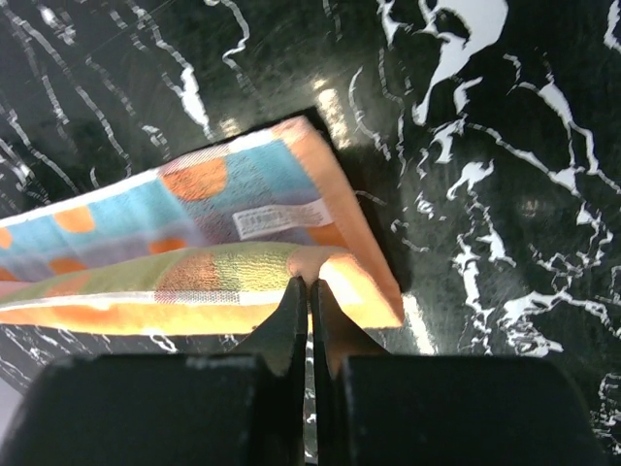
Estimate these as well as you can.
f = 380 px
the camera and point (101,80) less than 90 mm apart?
No.
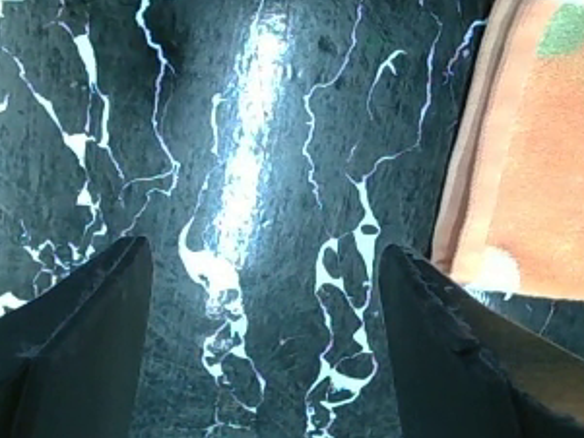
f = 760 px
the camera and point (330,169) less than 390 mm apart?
Yes.
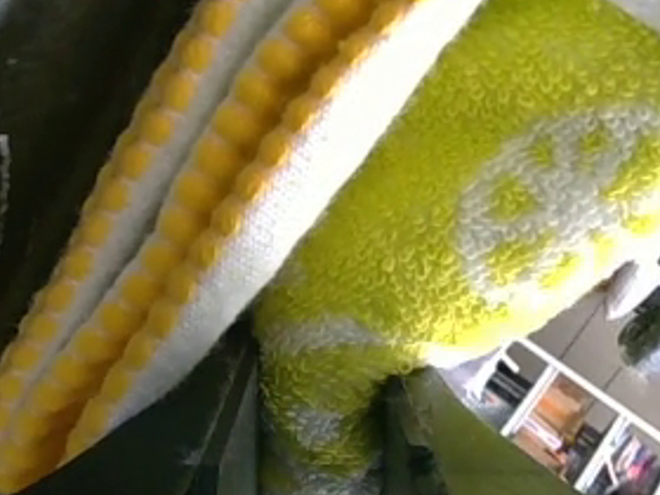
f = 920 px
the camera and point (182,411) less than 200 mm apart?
Yes.
